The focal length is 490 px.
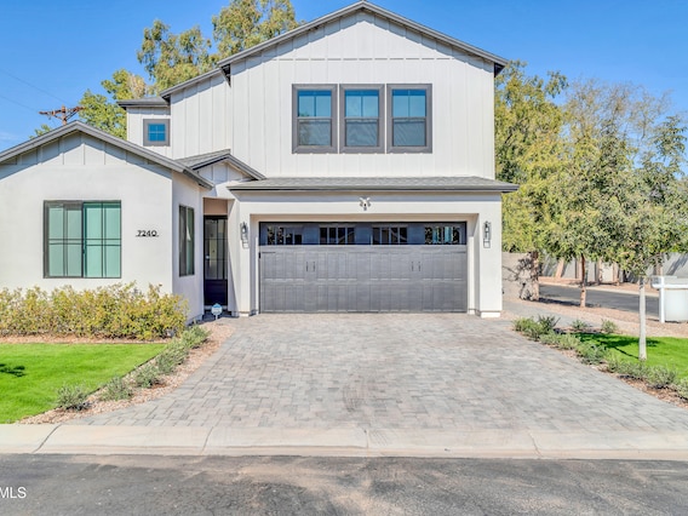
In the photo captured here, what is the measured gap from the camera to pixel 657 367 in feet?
24.2

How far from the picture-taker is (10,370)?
7.37 m

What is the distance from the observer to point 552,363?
8537mm

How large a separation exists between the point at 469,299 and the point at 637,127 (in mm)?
29677

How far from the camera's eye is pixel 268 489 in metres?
4.11

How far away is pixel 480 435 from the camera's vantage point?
530cm

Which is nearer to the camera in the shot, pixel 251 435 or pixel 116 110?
pixel 251 435

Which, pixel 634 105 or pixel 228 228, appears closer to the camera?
pixel 228 228

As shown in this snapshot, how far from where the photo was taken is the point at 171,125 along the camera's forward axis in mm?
15220

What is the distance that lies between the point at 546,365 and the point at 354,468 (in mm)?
5125

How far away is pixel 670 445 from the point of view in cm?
518

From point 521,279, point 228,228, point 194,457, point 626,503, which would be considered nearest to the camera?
point 626,503

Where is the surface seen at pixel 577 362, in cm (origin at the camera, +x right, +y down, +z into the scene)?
(407, 183, 865)

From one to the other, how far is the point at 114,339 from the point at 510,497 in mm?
8415

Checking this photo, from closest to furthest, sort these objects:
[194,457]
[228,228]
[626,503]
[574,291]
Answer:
[626,503]
[194,457]
[228,228]
[574,291]

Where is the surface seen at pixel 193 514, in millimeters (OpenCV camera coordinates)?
(-1158, 1966, 3700)

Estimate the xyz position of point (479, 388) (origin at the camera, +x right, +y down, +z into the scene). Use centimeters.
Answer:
(193, 187, 704)

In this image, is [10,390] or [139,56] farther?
[139,56]

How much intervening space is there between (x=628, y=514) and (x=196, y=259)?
10501mm

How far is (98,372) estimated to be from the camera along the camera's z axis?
738cm

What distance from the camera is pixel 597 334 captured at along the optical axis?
37.1 feet

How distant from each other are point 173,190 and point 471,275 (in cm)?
838

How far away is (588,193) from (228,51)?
27.1m
